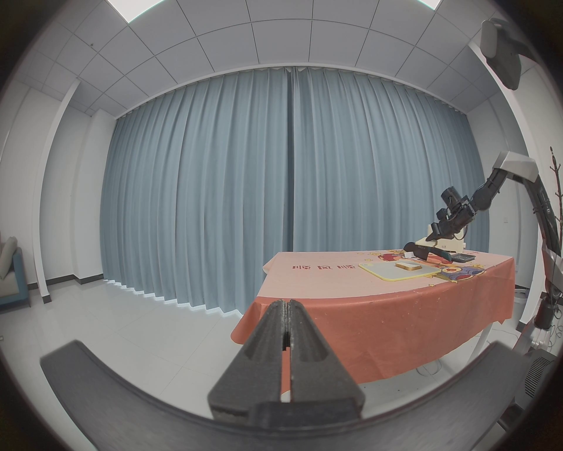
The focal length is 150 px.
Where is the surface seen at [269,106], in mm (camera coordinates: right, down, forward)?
(-112, -1263, 1364)

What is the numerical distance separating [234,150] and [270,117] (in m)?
0.51

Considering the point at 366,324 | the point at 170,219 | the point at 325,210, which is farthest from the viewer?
the point at 170,219

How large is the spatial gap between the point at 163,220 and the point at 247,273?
1.12 meters

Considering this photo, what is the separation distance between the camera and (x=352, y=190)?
1.32 m

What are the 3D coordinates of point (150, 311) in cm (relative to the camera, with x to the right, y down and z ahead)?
(-138.3, 91.6, 118.3)

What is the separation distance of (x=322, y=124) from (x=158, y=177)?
192.8cm

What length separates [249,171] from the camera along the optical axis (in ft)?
4.57

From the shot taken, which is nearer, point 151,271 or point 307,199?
point 307,199

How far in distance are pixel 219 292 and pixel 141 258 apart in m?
1.15

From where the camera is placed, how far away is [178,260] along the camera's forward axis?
1.45 metres

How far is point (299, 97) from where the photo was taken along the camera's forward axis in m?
1.32

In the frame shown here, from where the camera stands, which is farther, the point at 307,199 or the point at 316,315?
the point at 307,199

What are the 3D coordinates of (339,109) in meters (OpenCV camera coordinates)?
(0.619, -1.221, 1.316)

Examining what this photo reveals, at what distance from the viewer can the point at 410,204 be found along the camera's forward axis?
127.6cm

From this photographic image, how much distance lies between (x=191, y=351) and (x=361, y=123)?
2535mm

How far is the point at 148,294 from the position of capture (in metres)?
1.48

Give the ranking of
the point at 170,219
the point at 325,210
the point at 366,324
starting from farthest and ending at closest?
the point at 170,219 → the point at 325,210 → the point at 366,324

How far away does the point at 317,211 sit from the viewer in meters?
1.32

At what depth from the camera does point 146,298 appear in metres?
1.40

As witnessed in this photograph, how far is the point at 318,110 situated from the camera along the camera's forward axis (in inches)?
52.35

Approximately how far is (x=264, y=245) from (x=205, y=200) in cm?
74.7
